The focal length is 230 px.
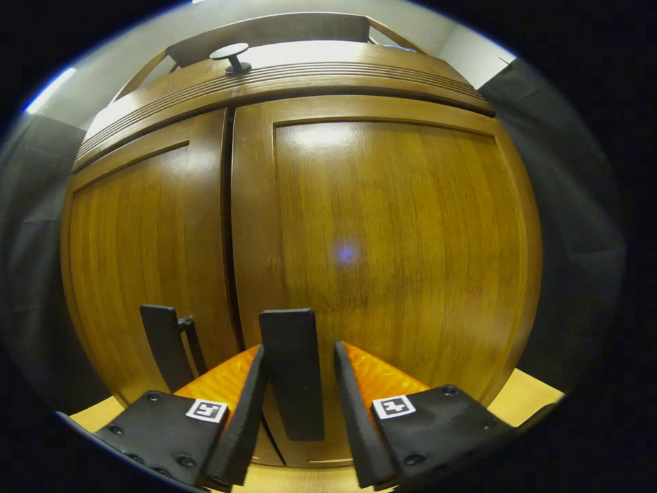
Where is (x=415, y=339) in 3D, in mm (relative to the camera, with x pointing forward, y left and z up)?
(138, -66, -75)

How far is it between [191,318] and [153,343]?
0.127 feet

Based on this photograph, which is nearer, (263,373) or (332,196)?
(263,373)

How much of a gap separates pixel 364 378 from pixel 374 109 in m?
0.207

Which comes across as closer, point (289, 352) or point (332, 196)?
point (289, 352)

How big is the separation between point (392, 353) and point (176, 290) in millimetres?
170

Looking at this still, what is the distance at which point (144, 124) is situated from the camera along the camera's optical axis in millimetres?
133

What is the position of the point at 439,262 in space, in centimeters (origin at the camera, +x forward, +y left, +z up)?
(14.0, -7.8, -1.2)

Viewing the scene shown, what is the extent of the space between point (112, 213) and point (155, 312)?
133mm

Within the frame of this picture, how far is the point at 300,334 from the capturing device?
108 mm

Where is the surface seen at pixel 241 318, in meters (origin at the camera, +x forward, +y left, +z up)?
(0.131, 0.057, -0.055)

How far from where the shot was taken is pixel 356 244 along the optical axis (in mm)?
139

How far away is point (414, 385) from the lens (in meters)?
0.077

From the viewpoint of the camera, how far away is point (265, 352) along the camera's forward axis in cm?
10.6

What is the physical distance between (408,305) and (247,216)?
5.02 inches

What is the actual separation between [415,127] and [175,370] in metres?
0.271

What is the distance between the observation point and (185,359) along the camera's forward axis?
9.9 centimetres

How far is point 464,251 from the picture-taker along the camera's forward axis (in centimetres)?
14.1

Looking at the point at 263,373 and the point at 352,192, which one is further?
the point at 352,192

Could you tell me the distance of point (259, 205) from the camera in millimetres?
137

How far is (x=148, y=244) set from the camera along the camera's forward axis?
13.2 cm
